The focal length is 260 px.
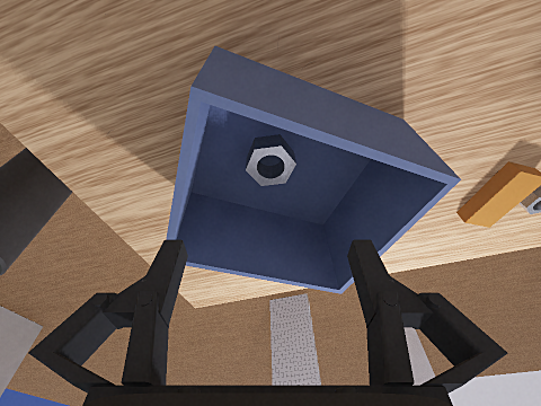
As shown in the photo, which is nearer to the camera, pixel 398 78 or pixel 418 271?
pixel 398 78

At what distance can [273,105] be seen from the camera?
0.140m

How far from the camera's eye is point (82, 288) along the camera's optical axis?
1.827m

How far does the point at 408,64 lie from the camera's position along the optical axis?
0.647 feet

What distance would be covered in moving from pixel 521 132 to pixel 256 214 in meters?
0.255

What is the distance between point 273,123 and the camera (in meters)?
0.134

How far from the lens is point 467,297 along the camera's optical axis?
6.769 ft

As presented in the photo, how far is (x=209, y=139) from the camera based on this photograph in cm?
22.9

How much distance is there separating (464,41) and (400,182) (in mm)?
107

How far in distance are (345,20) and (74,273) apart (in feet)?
6.943

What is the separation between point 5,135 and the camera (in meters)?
1.056

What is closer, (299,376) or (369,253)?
(369,253)

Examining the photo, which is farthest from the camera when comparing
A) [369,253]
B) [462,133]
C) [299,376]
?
[299,376]

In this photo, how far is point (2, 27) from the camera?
0.173 metres

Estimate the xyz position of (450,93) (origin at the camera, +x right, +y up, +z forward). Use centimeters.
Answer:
(14.4, 8.8, 21.2)

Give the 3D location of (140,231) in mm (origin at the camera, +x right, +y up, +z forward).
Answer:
(-155, -34, 310)

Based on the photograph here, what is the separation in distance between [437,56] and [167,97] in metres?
0.207
